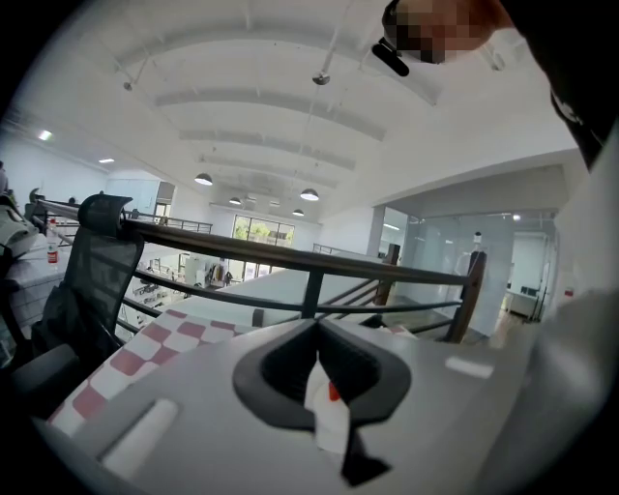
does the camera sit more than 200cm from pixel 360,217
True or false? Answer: true
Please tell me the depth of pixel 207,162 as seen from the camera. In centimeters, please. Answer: 370.4cm
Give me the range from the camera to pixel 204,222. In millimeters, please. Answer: 4751mm
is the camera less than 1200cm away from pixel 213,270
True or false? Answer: true
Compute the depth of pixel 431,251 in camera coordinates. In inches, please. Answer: 128.2in
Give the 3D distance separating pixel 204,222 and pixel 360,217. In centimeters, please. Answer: 545.0cm
